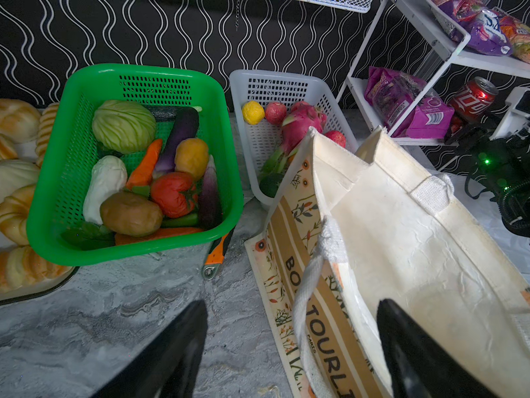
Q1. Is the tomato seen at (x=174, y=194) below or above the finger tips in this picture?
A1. Above

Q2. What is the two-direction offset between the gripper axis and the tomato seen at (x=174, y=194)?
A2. Left by 19.3 centimetres, down by 8.7 centimetres

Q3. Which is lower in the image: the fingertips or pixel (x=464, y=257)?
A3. The fingertips

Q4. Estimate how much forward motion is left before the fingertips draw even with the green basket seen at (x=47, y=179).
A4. Approx. 21.9 centimetres

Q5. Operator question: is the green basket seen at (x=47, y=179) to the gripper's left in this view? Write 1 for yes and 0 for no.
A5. 1

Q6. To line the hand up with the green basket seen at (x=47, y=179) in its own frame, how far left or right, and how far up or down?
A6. Left by 33.6 centimetres, down by 4.2 centimetres

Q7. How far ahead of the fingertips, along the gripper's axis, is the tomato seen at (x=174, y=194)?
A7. Approx. 26.3 centimetres

